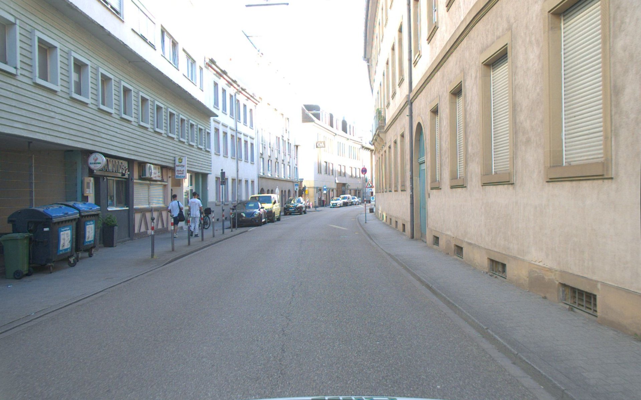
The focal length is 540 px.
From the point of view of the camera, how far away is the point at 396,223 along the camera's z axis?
25.4 meters

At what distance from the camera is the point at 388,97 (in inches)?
1115

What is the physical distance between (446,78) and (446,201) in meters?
3.02

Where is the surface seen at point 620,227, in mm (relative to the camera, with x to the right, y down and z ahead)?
(3238, 319, 5923)

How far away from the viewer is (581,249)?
6.79 meters

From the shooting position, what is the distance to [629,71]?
5.70 meters

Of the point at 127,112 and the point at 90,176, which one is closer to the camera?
the point at 90,176

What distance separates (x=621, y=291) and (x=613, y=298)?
196 mm

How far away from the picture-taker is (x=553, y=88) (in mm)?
7434

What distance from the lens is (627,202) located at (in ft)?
19.1

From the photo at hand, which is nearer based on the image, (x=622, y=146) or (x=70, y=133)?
(x=622, y=146)

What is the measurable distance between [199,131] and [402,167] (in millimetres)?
13313

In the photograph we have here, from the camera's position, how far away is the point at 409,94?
65.3ft

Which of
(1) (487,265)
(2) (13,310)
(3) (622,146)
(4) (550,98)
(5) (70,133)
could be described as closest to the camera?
(3) (622,146)

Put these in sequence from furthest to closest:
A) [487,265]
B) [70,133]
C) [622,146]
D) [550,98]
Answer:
1. [70,133]
2. [487,265]
3. [550,98]
4. [622,146]

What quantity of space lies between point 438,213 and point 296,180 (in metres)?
53.7

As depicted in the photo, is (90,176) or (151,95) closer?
(90,176)

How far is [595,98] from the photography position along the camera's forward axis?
6718 mm

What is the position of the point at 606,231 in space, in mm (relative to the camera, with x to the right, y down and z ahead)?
(3244, 384, 6238)

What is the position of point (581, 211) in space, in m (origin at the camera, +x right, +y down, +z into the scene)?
(3.21, 0.17, 6.76)

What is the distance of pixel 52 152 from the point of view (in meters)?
16.1

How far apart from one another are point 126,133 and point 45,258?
764 cm

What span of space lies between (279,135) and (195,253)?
43827 mm
